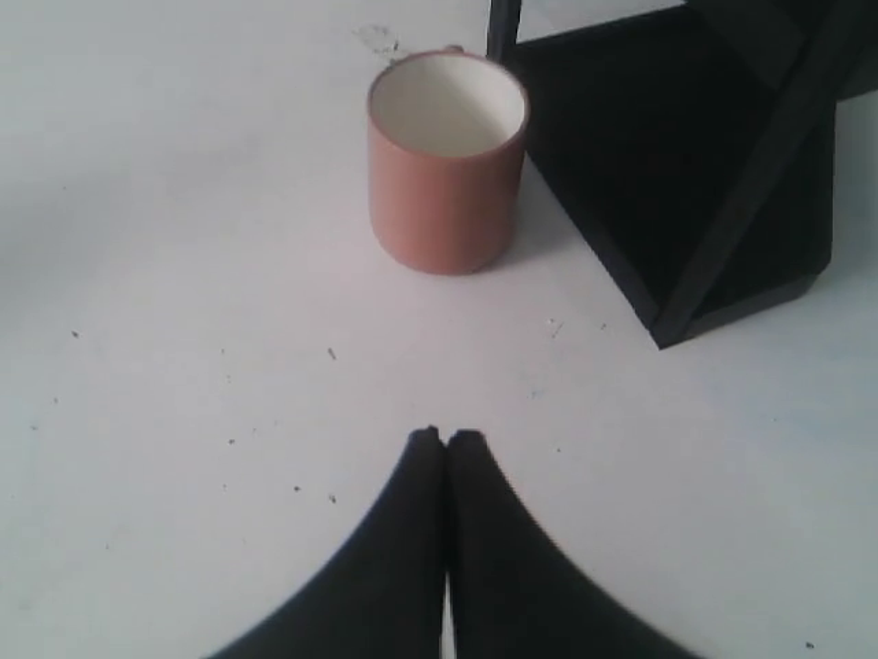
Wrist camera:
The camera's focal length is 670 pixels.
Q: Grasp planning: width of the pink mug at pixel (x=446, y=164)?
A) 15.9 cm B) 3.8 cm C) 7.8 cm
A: C
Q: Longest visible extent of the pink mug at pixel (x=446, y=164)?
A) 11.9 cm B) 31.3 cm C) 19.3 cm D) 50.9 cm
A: A
